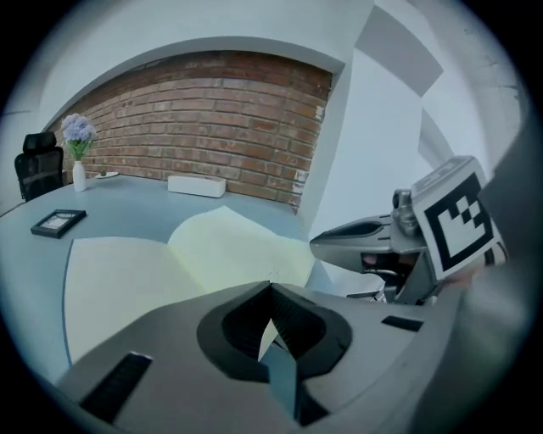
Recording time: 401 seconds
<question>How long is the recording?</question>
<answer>The recording is 401 seconds long.</answer>
<question>Who is nearer to the camera, the spot at pixel (377, 183) or the brick wall at (212, 119)?</question>
<answer>spot at pixel (377, 183)</answer>
<question>At what distance from the camera does the pale blue bench at (254, 200) appear? Answer in inches. Just the number.</question>
<answer>21.3</answer>
<question>Measure how far the pale blue bench at (254, 200) and the brick wall at (212, 119) are from each other. Answer in inches. Just the number.</question>
<answer>16.3</answer>
<question>I need to know: is the spot at pixel (382, 217) over 3.2 inches from the camera?</question>
<answer>yes</answer>
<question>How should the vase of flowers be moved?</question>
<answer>Grip it gently and keep it upright so that it doesn't tip over.</answer>
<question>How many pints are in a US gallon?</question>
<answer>There are 8 pints in a US gallon.</answer>
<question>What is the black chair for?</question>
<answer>Sitting on</answer>
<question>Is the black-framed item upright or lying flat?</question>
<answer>It is lying flat on the table.</answer>
